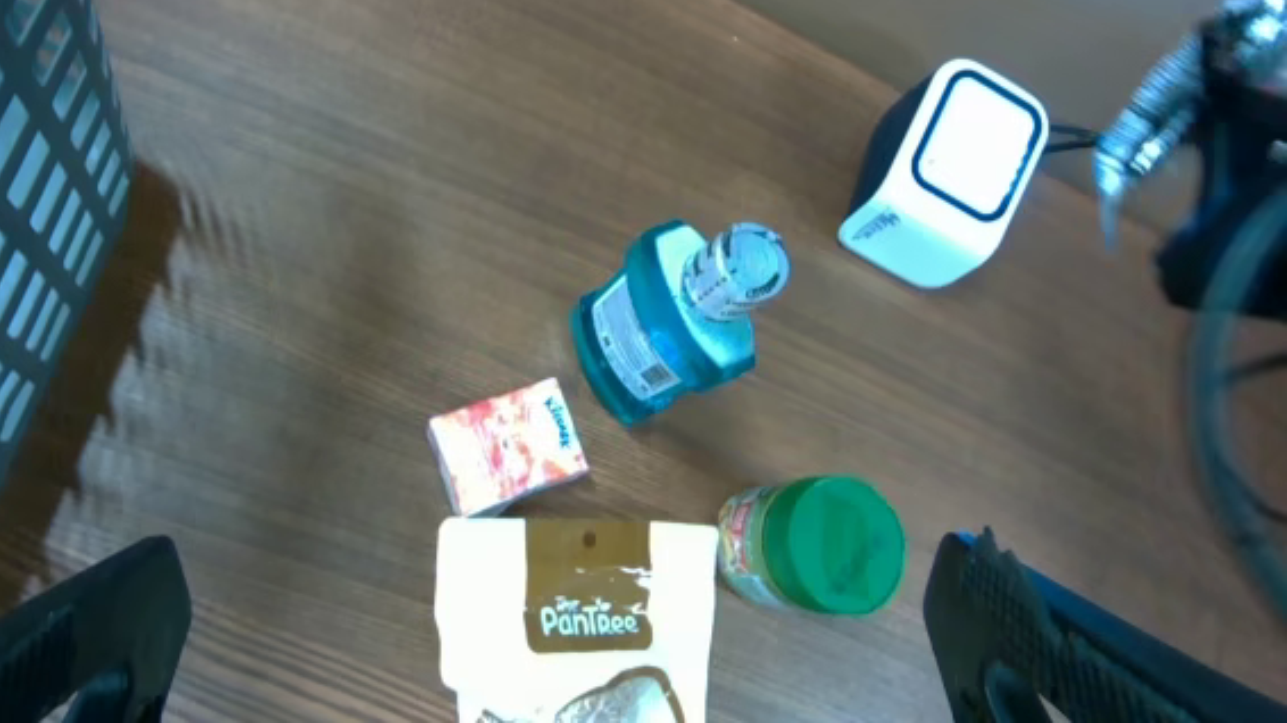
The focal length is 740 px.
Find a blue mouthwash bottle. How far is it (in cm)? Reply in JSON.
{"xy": [662, 321], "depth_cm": 32.0}
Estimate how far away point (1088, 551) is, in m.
0.49
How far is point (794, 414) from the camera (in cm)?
46.3
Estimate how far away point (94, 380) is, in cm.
36.6
